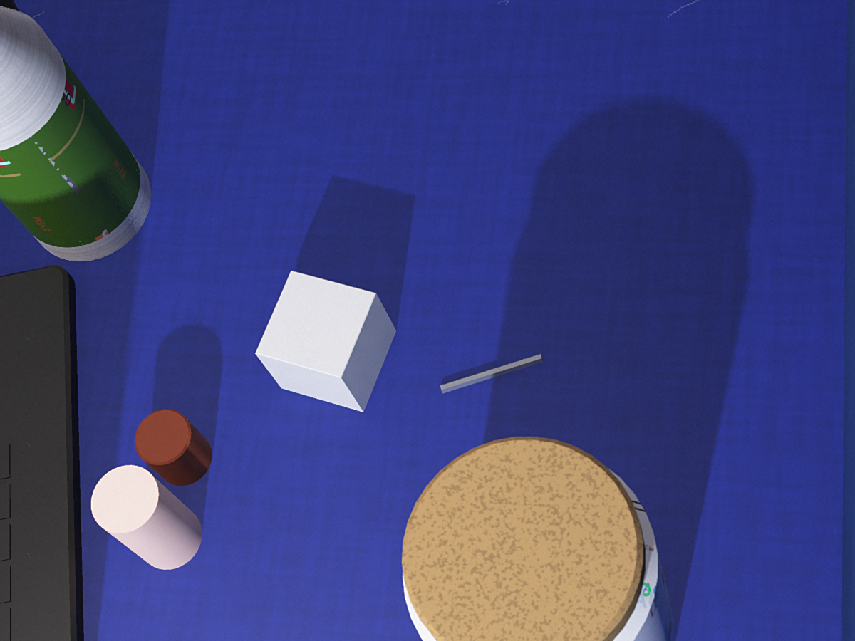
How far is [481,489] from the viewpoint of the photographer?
1.802 feet

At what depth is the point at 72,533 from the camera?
2.274 ft

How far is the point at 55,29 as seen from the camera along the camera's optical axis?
2.709ft

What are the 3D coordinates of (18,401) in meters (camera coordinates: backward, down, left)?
(-0.724, 0.037, 0.186)

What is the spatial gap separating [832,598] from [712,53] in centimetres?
26.1

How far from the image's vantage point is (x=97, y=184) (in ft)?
2.36

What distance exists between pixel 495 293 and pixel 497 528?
18.9 cm

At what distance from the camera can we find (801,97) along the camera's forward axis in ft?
2.37

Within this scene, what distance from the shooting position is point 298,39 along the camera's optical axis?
792 millimetres

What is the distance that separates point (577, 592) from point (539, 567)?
15mm

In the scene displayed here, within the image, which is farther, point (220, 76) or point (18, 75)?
point (220, 76)

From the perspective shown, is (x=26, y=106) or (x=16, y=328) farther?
(x=16, y=328)

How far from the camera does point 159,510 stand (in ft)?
2.12

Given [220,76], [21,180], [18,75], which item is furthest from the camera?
[220,76]

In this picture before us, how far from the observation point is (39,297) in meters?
0.74

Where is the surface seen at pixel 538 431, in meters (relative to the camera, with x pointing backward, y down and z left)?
(-0.681, 0.047, -0.047)

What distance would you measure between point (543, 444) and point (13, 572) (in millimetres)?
268
